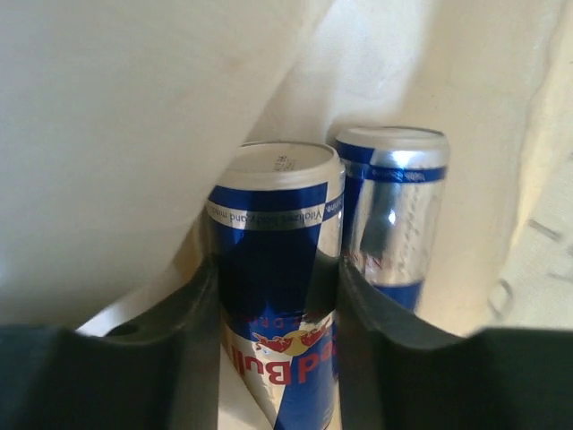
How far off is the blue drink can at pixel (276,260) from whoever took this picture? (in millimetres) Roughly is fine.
roughly 119 mm

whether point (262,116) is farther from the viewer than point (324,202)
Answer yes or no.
yes

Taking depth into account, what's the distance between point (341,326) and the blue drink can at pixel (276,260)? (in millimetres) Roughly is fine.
roughly 39 mm

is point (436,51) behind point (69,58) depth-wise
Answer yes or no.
yes

